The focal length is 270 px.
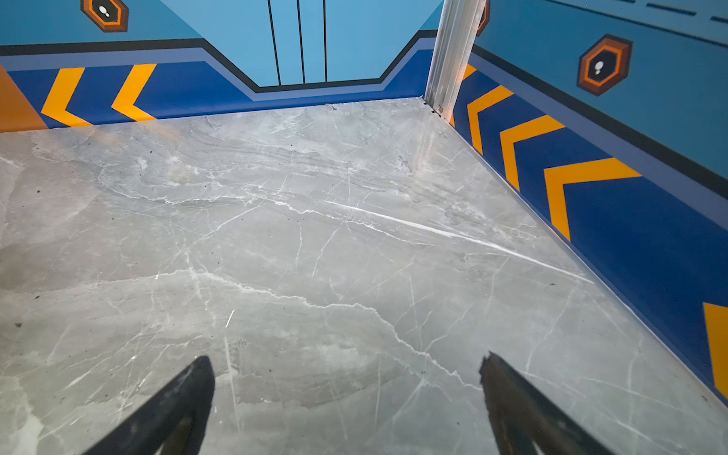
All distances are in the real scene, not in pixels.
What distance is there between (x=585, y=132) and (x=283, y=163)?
311 mm

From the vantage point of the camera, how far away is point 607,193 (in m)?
0.27

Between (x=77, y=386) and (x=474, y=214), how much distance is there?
0.31 meters

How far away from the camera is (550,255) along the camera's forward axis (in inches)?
9.40

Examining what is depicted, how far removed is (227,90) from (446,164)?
1.069ft

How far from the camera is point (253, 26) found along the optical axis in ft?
1.11

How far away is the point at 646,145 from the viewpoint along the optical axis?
0.24 m

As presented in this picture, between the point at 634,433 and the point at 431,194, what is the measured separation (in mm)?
197

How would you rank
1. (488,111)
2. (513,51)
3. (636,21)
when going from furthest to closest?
(488,111)
(513,51)
(636,21)

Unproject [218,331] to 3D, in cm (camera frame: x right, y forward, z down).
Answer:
(-9.7, 17.6, 6.4)

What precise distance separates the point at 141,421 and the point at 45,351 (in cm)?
17.3

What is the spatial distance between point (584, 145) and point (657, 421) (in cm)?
21.9

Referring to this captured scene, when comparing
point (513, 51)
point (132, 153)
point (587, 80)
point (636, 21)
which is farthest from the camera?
point (513, 51)

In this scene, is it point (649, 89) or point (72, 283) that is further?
point (649, 89)

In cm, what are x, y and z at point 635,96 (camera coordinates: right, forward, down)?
(22.8, 23.7, -10.4)

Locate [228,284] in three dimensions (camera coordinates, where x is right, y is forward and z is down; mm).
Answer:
(-101, 198, 39)

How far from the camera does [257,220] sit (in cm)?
24.0

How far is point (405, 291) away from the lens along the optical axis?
20.6 centimetres

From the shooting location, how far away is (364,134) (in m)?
0.35

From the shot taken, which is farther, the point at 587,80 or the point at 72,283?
the point at 587,80

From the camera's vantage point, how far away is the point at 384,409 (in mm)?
158

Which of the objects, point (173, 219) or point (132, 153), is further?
point (132, 153)

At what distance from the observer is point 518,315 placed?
0.20 metres
